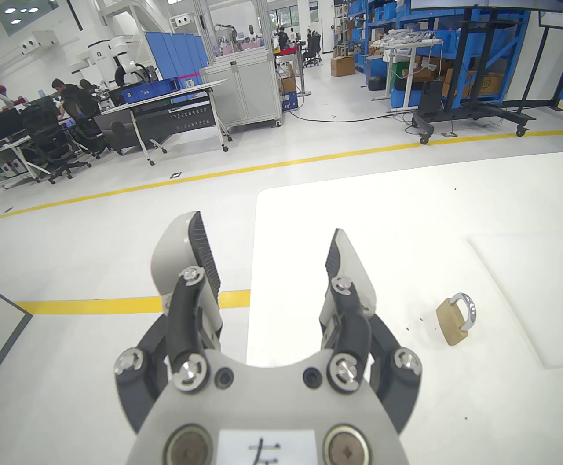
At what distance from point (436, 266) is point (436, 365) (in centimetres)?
13.9

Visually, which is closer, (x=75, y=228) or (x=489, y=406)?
(x=489, y=406)

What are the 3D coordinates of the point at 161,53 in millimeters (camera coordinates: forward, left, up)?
(3687, 2097, 3302)

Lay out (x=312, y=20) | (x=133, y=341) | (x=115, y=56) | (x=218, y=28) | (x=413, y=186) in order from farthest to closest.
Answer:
(x=312, y=20) > (x=218, y=28) > (x=115, y=56) > (x=133, y=341) > (x=413, y=186)

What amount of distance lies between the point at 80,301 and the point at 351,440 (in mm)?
1786

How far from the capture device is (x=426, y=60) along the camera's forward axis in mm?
2120

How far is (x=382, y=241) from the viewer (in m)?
0.349

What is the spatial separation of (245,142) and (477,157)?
2293 millimetres

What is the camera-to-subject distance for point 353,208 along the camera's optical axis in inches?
16.36

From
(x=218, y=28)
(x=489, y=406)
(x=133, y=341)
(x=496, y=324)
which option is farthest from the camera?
(x=218, y=28)

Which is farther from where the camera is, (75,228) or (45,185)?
(45,185)

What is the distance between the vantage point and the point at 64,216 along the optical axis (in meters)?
2.058

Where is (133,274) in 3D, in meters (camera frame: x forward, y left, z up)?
(1.348, 0.916, -0.275)

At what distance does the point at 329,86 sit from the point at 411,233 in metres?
4.386

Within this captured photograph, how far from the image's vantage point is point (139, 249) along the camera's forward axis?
59.36 inches

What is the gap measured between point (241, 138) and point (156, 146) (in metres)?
1.292

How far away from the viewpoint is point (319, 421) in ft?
0.170

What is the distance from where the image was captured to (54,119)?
2.506 metres

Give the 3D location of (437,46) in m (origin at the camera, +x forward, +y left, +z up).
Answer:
(1.947, -1.662, 1.887)

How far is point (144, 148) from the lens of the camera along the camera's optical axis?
2481mm

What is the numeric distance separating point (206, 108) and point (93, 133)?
2.039 metres

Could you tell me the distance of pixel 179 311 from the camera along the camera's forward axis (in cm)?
7.7

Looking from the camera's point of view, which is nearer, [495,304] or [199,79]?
[495,304]
